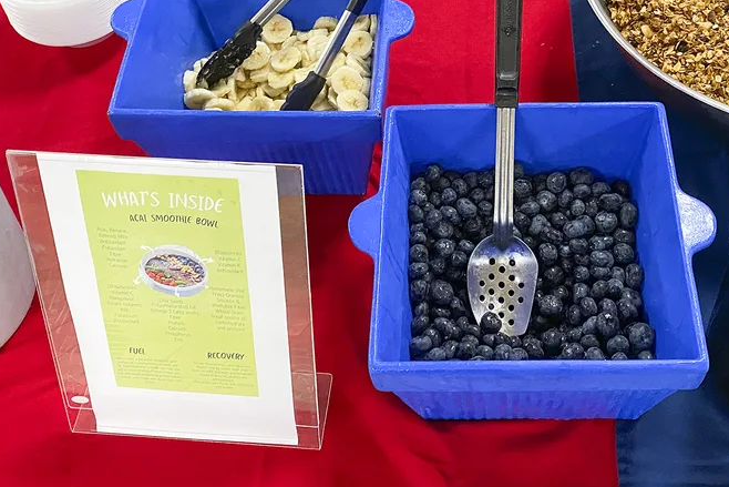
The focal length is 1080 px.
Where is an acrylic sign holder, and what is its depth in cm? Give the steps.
Position in the image: (67, 334)
Edges: (32, 263), (312, 338)
Size in pixels = √((312 − 32)² + (338 − 263)²) = 290 px
Physical size ≈ 23.0 cm
Depth = focal length × physical size / size in pixels = 1080 × 23.0 / 290 = 85.7 cm
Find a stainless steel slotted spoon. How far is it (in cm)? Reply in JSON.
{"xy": [503, 250], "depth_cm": 96.2}
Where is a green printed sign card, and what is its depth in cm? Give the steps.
Position in the image: (176, 294)
Edges: (115, 158), (245, 440)
Size in pixels = √((245 − 115)² + (440 − 158)²) = 311 px
Physical size ≈ 24.2 cm
Depth = focal length × physical size / size in pixels = 1080 × 24.2 / 311 = 84.0 cm
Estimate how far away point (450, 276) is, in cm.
96.4
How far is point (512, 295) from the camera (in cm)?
94.2
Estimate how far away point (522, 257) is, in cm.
95.4
